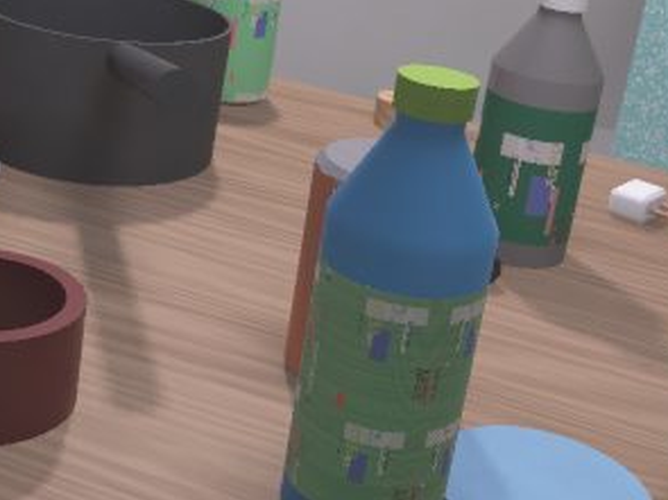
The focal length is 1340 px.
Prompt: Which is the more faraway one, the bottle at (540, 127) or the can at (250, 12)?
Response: The can is farther.

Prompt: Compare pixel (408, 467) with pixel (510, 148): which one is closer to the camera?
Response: Pixel (408, 467) is closest.

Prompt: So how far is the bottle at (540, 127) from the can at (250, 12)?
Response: approx 31 cm

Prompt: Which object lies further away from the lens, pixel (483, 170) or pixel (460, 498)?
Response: The more distant is pixel (483, 170).

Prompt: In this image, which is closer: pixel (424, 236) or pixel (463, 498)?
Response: Pretty sure it's pixel (424, 236).

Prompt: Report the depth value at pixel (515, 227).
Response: Pixel (515, 227) sits about 82 cm away.

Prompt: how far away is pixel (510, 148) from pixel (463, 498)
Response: Straight line: 29 cm.

